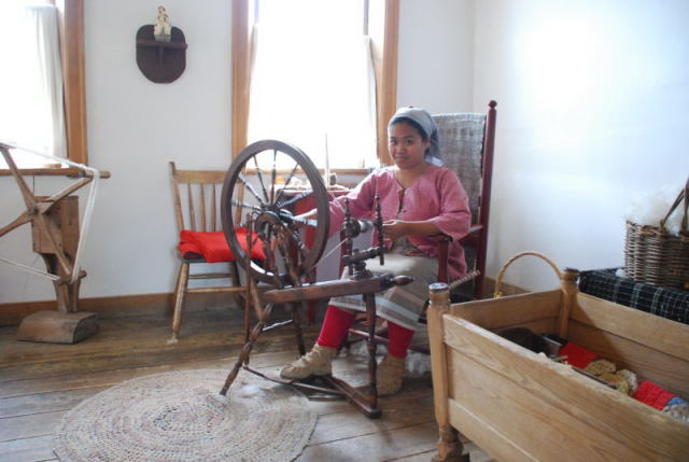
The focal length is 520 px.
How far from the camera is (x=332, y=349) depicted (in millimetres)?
1973

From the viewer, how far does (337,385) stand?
1.92 m

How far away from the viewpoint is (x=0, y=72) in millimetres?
2643

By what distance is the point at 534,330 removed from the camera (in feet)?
5.23

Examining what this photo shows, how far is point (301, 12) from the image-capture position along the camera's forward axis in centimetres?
313

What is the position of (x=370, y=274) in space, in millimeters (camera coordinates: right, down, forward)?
(85, 139, 1679)

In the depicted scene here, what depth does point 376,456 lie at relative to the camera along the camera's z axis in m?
1.54

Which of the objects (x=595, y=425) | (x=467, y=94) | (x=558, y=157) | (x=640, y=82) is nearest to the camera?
(x=595, y=425)

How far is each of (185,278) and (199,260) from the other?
0.12 m

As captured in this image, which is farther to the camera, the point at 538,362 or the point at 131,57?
the point at 131,57

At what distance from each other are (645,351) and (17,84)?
301 cm

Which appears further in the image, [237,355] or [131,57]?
[131,57]

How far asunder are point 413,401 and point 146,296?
171 cm

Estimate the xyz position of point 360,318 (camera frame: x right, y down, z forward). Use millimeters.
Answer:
(77, 429, 2547)

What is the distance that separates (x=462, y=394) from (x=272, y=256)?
2.73 ft

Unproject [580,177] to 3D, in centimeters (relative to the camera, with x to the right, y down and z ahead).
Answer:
(114, -26, 250)

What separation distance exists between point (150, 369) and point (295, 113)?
1722mm

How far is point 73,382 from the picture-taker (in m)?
1.99

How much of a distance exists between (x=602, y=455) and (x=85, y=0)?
292cm

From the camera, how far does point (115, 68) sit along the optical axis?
271cm

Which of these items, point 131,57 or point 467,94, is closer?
point 131,57

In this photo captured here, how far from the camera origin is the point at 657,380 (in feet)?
4.61

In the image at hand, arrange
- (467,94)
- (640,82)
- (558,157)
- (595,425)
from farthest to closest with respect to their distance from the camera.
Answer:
(467,94) > (558,157) > (640,82) > (595,425)
